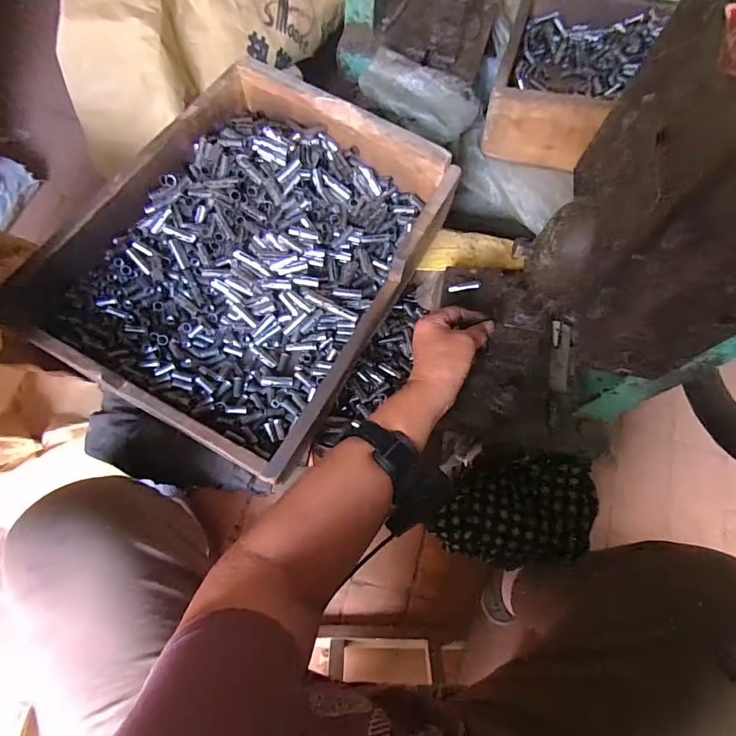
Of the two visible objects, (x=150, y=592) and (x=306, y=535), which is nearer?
(x=306, y=535)

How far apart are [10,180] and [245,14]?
651mm

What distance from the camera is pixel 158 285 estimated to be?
1.726ft

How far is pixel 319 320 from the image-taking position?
54.0 cm

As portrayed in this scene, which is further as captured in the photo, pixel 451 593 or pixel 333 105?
pixel 451 593

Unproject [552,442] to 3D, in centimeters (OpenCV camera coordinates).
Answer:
(21.9, 9.0, 50.0)

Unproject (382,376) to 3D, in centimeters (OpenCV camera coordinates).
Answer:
(2.1, 1.3, 60.8)

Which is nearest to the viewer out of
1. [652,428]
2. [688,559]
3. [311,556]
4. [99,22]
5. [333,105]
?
[311,556]

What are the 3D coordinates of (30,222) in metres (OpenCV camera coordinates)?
(-0.803, -0.345, 1.009)

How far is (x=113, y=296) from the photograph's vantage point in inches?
19.83

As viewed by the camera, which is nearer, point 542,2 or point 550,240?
point 550,240

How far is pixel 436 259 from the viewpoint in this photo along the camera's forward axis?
60.2cm

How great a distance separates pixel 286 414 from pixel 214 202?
289 mm

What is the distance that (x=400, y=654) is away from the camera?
71.3 cm

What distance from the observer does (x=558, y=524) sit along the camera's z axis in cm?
48.4

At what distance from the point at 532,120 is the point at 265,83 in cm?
35.9

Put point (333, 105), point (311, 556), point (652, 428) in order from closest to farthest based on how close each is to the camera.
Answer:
point (311, 556), point (333, 105), point (652, 428)

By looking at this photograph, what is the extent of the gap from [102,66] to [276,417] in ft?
2.108

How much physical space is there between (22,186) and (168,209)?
710mm

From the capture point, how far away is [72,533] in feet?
1.128

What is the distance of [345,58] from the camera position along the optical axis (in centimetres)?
66.4

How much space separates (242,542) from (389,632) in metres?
0.558

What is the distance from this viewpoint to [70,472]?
907 millimetres
